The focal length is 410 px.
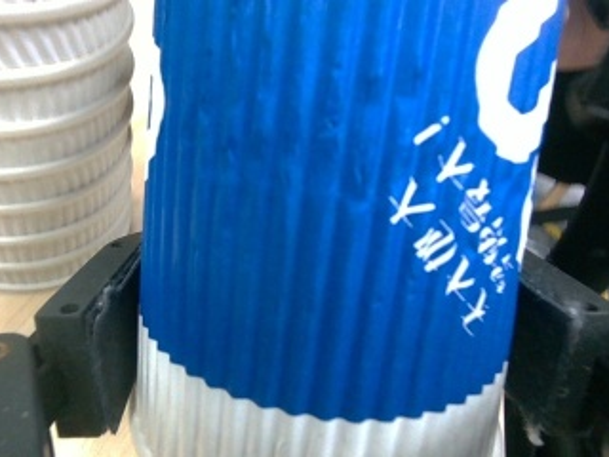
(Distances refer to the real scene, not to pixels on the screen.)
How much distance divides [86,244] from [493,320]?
0.141 metres

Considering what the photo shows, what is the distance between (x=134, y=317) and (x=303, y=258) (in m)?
0.041

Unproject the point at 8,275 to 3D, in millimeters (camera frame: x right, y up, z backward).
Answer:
(-107, -17, -138)

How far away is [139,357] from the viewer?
63 millimetres

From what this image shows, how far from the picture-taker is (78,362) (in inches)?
2.27

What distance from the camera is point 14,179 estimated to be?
10.8 centimetres

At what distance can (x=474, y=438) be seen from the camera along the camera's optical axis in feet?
0.202

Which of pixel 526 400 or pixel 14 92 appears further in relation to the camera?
pixel 14 92

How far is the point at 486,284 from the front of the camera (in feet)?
0.168

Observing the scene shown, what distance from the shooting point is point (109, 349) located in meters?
0.061

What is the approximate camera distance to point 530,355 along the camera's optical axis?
0.067 metres

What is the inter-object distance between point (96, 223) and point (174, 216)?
4.30 inches

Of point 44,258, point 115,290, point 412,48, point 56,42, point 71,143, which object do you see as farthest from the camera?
point 44,258

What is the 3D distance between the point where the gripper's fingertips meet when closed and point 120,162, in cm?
8.0

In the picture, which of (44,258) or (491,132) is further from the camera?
(44,258)

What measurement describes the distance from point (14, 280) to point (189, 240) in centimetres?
13.0

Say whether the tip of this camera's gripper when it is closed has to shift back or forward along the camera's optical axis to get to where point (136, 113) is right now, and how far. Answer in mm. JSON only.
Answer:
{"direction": "forward", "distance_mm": 121}

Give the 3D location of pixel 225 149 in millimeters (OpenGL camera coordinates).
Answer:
(-9, 9, -47)

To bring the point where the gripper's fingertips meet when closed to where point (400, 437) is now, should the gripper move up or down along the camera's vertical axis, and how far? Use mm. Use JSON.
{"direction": "down", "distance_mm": 19}

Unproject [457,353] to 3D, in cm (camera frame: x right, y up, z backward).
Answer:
(1.8, -1.5, -5.2)

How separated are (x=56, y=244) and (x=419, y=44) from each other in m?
0.138

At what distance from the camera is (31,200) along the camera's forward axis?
117mm

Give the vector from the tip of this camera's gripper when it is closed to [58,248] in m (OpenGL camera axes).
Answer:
(-0.087, -0.001, -0.025)

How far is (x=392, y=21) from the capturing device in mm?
41

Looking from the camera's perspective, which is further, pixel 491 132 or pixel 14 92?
pixel 14 92

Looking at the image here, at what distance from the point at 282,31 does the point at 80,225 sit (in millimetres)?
124

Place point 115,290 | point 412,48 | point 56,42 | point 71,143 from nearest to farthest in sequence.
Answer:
point 412,48
point 115,290
point 56,42
point 71,143
